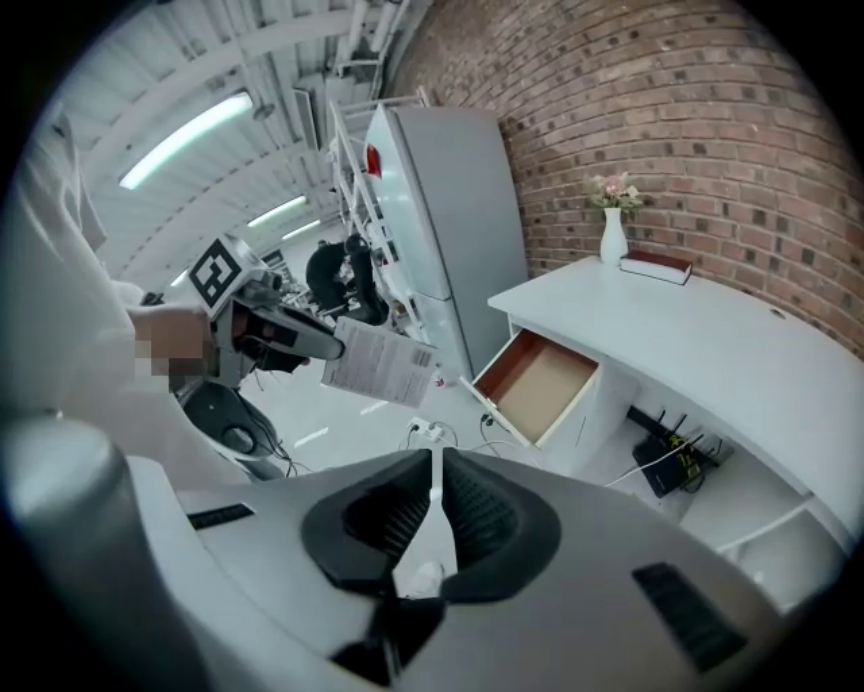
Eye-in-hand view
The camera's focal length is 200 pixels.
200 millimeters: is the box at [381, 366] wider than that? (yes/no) No.
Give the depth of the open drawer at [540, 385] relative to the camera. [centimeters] 62.9 centimeters.
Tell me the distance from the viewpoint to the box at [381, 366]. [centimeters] 24.3 centimeters.
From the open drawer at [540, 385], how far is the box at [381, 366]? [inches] 22.9 inches.
